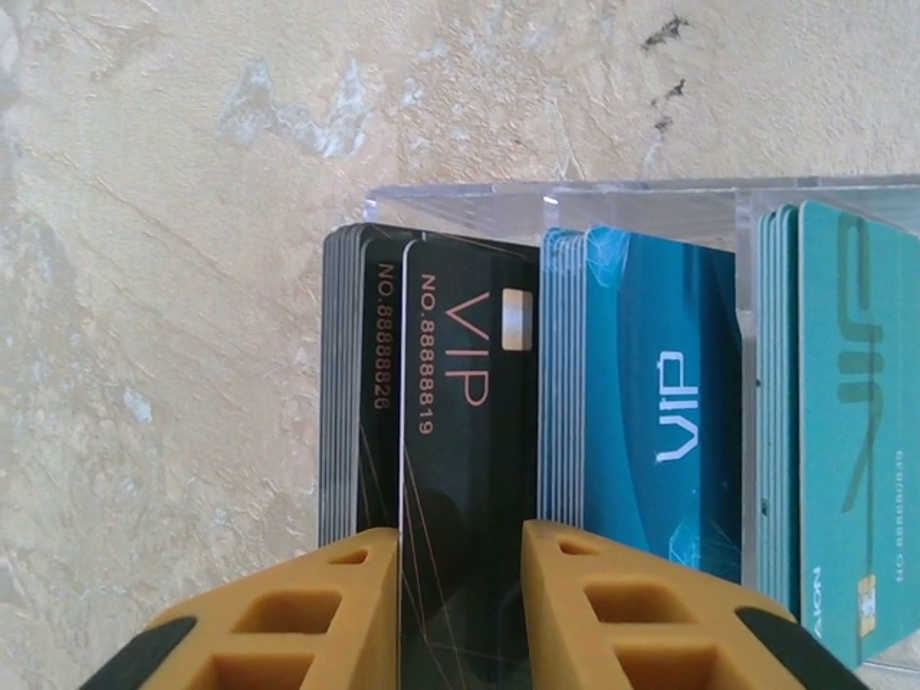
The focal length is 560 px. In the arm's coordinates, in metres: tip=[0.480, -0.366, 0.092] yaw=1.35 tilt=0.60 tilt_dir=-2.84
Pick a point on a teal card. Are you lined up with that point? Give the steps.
Teal card: pixel (857, 262)
Spot straight below the gripper: (459, 545)
Error right in the picture ~ 0.069 m
Error up in the picture ~ 0.050 m
Picture right, in the arm's axes = (cos(yaw), sin(yaw)) = (cos(1.35), sin(1.35)) = (0.219, 0.976)
Picture up, in the arm's axes = (-sin(yaw), cos(yaw)) = (-0.976, 0.219)
Move = error right * picture right + error up * picture up = 0.069 * (0.219, 0.976) + 0.050 * (-0.976, 0.219) = (-0.034, 0.078) m
Target = tip + move = (0.480, -0.366) + (-0.034, 0.078) = (0.446, -0.288) m
Length of the move = sqrt((-0.034)**2 + 0.078**2) = 0.085 m
Lined up (within 0.02 m)? 0.085 >= 0.02, so no
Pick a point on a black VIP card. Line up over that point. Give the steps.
Black VIP card: pixel (467, 423)
Spot straight below the gripper: (459, 545)
Error right in the picture ~ 0.002 m
Error up in the picture ~ 0.021 m
Picture right, in the arm's axes = (cos(yaw), sin(yaw)) = (cos(1.35), sin(1.35)) = (0.219, 0.976)
Picture up, in the arm's axes = (-sin(yaw), cos(yaw)) = (-0.976, 0.219)
Move = error right * picture right + error up * picture up = 0.002 * (0.219, 0.976) + 0.021 * (-0.976, 0.219) = (-0.020, 0.007) m
Target = tip + move = (0.480, -0.366) + (-0.020, 0.007) = (0.460, -0.359) m
Length of the move = sqrt((-0.020)**2 + 0.007**2) = 0.021 m
Already lined up (within 0.02 m)? 0.021 >= 0.02, so no
